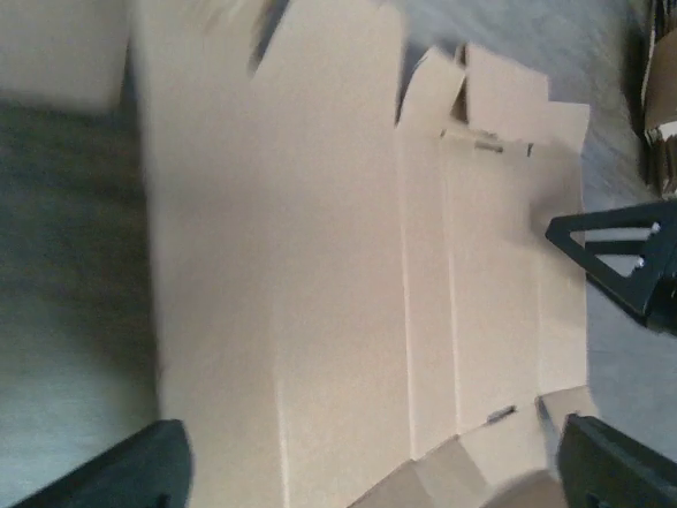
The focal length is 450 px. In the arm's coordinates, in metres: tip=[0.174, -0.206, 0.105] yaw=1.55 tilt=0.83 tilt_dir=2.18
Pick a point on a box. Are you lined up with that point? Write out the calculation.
Box: at (372, 313)
Spot straight below the gripper: (207, 378)
Error right in the image ≈ 0.084 m
Error up in the image ≈ 0.020 m
Image right, in the arm's axes = (cos(yaw), sin(yaw)) = (cos(1.55), sin(1.55)) = (0.021, 1.000)
Image up, in the arm's axes = (-sin(yaw), cos(yaw)) = (-1.000, 0.021)
Move = error right * image right + error up * image up = 0.084 * (0.021, 1.000) + 0.020 * (-1.000, 0.021) = (-0.018, 0.084) m
Goal = tip + move = (0.174, -0.206) + (-0.018, 0.084) = (0.156, -0.122) m
Distance to move = sqrt((-0.018)^2 + 0.084^2) = 0.086 m
Lined up (within 0.02 m)? 0.086 >= 0.02, so no
